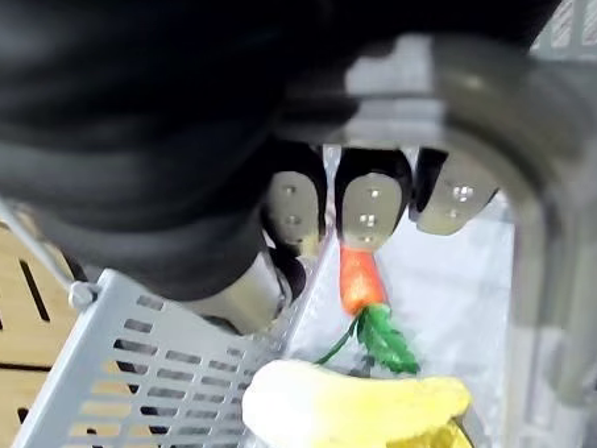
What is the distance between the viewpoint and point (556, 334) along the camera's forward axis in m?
0.068

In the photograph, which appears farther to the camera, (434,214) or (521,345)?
(434,214)

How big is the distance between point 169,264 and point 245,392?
29.7 centimetres

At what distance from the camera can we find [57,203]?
0.064 metres

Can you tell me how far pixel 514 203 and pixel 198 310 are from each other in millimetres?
75

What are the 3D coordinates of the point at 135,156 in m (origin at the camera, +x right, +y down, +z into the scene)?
(-0.022, -0.009, 0.054)

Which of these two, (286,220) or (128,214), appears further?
(286,220)

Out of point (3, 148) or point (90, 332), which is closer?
point (3, 148)

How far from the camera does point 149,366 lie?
0.932 ft

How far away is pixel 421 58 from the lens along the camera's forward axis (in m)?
0.054

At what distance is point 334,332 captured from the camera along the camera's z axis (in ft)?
1.185

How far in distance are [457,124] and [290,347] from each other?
0.348 m

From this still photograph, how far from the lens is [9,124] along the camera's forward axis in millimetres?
55

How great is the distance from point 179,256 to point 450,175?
0.196 ft

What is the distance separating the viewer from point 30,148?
0.059 meters

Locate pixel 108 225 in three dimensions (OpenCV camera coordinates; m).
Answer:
(-0.031, 0.000, 0.066)

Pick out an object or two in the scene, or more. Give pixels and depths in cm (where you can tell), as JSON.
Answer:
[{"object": "basket", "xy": [124, 370]}, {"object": "pale yellow vegetable", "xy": [348, 436]}, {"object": "carrot", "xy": [361, 277], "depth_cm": 34.5}]

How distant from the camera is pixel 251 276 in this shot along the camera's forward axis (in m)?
0.095
